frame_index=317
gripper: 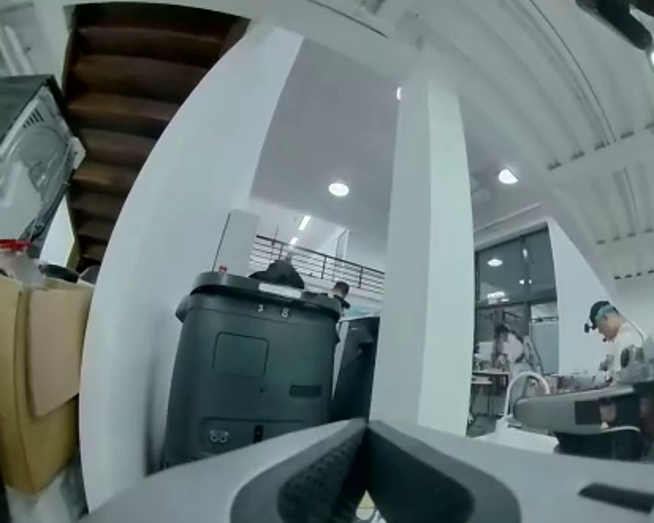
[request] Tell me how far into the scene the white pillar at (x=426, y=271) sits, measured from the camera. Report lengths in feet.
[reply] 2
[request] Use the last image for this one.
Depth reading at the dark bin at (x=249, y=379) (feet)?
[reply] 2
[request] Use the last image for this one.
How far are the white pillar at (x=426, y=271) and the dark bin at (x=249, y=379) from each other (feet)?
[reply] 2
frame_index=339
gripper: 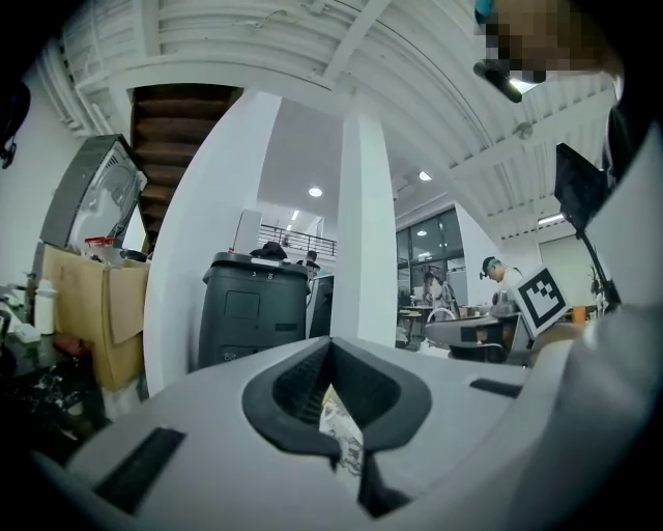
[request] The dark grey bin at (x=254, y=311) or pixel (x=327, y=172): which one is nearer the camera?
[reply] dark grey bin at (x=254, y=311)
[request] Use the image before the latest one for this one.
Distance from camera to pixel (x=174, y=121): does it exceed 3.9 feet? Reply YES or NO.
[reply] NO
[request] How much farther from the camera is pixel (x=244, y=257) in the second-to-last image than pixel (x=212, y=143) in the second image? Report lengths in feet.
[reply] 4
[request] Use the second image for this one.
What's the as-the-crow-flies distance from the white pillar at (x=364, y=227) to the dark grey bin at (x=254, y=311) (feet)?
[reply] 2
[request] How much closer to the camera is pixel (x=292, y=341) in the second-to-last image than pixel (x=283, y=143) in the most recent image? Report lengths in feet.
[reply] 10
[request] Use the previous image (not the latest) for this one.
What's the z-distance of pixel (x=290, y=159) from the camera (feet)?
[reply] 18
